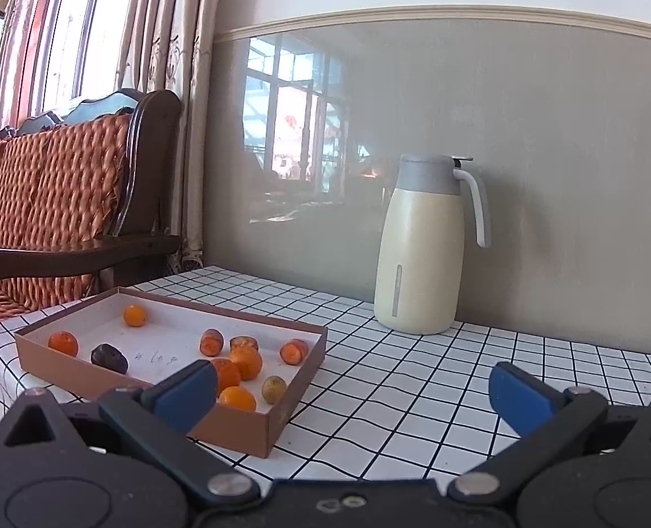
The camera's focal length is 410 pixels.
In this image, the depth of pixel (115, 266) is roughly 80.4 cm.
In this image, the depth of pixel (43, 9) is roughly 156.9 cm.
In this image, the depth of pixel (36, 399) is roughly 7.5 cm.
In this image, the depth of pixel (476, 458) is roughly 33.5 cm.
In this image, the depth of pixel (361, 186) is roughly 79.0 cm.
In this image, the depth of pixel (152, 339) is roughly 53.1 cm.
